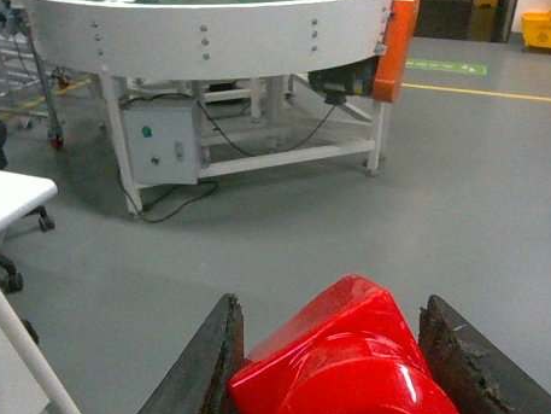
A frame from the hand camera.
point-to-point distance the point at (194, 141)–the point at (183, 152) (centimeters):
6
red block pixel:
(357, 400)
